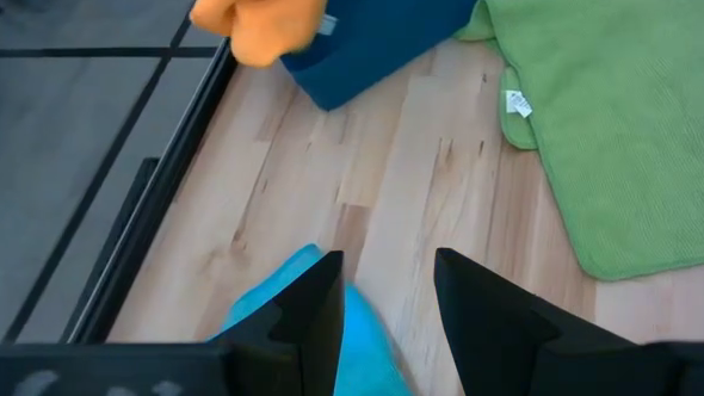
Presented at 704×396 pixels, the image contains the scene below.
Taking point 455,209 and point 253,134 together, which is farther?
point 253,134

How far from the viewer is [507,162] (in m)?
0.33

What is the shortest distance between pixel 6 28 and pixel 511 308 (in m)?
3.91

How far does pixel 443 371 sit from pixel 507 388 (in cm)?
22.9

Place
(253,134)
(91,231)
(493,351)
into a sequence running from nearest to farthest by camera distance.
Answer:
(493,351) < (253,134) < (91,231)

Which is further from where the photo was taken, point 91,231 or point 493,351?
point 91,231

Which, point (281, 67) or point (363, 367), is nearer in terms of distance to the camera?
point (363, 367)

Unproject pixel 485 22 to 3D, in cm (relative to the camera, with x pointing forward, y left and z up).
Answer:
(38.0, -13.1, 17.4)

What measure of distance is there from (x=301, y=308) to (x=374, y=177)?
0.29 m

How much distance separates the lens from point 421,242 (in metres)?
0.32

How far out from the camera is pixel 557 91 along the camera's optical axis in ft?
1.09

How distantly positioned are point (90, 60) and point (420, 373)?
2.73 meters

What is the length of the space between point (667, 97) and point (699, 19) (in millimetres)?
83

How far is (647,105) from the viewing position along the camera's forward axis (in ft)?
1.01

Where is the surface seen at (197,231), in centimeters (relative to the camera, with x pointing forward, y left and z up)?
(39.1, 15.7, -3.4)

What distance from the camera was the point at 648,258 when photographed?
0.26 metres

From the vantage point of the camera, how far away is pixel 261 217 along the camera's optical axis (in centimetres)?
37.5

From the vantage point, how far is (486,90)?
0.36 meters

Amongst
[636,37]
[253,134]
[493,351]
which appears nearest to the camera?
[493,351]

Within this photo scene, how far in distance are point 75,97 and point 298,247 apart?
242.1 cm

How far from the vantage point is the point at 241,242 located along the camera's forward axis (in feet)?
1.21

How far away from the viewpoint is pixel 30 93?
90.89 inches

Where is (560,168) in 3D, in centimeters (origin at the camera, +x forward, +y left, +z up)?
(30.7, -16.6, 2.3)
